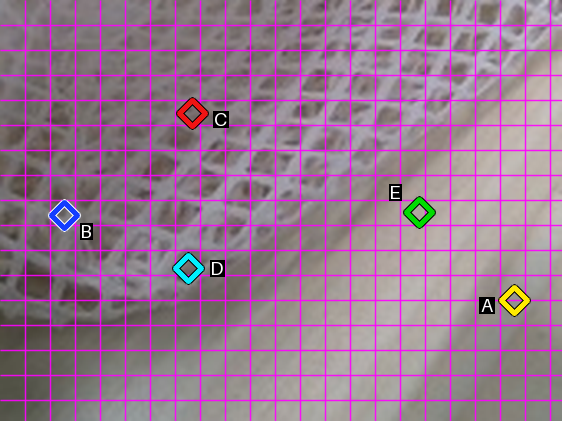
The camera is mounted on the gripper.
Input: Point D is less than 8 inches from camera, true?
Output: Yes.
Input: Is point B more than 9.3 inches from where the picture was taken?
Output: No.
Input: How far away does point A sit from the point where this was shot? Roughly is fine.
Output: 4 inches.
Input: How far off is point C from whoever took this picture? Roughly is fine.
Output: 4 inches.
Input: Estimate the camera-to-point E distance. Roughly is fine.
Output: 5 inches.
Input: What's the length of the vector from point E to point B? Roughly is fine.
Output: 2 inches.
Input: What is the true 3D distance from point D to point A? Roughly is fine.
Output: 2 inches.
